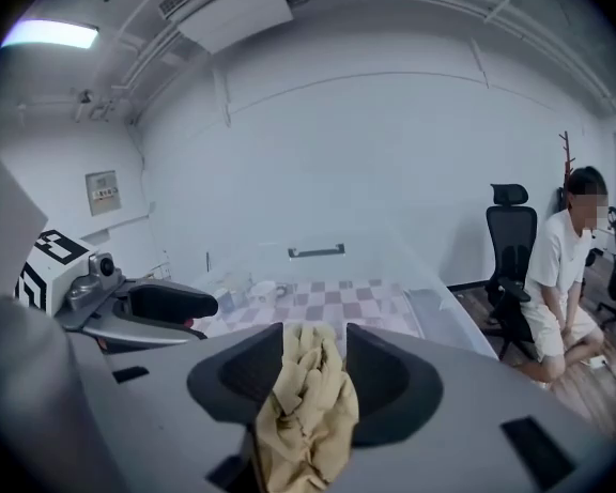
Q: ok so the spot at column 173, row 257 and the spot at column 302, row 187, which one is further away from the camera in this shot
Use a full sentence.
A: Between the spot at column 173, row 257 and the spot at column 302, row 187, the more distant from the lens is the spot at column 173, row 257.
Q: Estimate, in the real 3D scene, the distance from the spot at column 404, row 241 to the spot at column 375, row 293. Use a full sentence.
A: The Euclidean distance from the spot at column 404, row 241 to the spot at column 375, row 293 measures 0.959 m.
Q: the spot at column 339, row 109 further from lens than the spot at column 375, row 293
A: Yes.
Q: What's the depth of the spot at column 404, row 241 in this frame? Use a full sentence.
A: From the viewpoint of this photo, the spot at column 404, row 241 is 1.311 m away.
